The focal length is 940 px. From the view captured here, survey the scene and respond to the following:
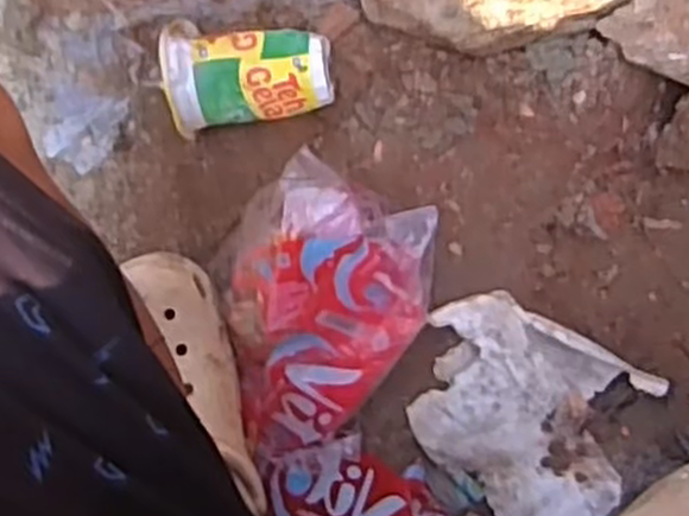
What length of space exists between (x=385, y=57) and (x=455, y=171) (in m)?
0.085

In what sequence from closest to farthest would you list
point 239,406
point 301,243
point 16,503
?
point 16,503, point 301,243, point 239,406

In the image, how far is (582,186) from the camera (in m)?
0.598

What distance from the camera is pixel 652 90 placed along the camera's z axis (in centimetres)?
57.6

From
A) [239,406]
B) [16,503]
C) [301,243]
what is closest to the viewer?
[16,503]

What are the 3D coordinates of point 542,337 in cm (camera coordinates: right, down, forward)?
(12.8, 5.2, 60.6)

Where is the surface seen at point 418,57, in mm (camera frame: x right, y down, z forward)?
(47, -126, 587)

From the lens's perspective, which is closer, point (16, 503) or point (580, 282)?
point (16, 503)

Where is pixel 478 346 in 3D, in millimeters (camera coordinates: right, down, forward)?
(85, 57, 594)

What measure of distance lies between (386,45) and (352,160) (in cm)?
7.6

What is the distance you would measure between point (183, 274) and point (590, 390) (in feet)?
0.891

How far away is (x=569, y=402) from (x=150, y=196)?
0.996 feet

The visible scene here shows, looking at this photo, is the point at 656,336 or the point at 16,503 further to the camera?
the point at 656,336

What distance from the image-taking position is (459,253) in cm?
61.3

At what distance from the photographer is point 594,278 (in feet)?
1.997

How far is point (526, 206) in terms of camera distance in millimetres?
604

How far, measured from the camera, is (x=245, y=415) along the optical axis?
60.9 centimetres

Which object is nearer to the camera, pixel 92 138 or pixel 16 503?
pixel 16 503

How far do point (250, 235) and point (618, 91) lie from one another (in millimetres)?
243

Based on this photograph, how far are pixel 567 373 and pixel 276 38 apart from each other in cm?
28.2

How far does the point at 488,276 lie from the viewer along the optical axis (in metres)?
0.614

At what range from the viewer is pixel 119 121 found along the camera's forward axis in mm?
613

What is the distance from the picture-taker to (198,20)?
59.6 centimetres
